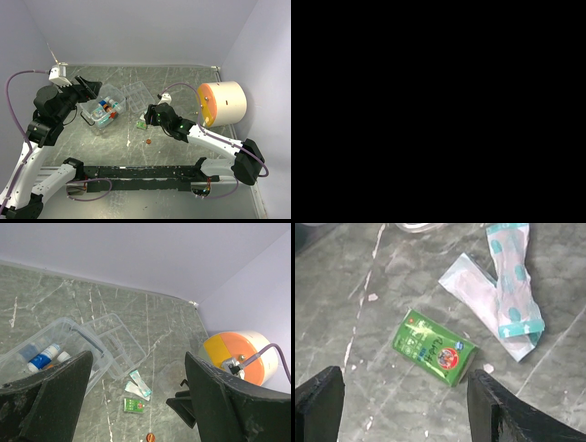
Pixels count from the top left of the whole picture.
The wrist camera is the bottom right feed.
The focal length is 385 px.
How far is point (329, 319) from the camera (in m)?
0.333
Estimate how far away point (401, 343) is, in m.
0.286
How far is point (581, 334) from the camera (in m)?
0.264
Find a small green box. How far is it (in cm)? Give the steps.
Location: (434, 348)
Edges: (399, 329), (467, 368)
Apparent size = √((467 − 399)² + (368 − 329)²) = 78 px
True size ≈ 5.8 cm
Depth = focal length × true size / apparent size = 385 × 5.8 / 78 = 28.6 cm
